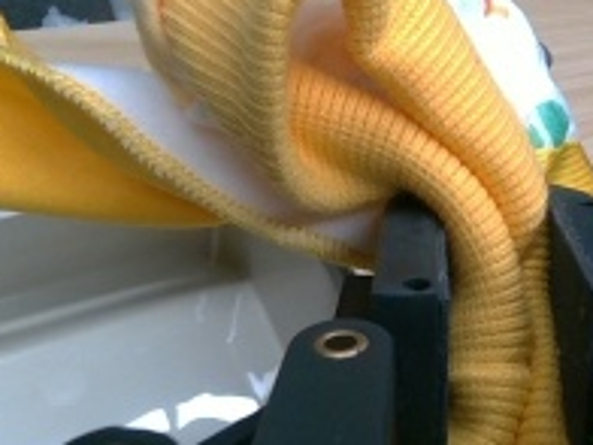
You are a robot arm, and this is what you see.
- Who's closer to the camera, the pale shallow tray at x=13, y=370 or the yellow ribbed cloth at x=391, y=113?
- The yellow ribbed cloth.
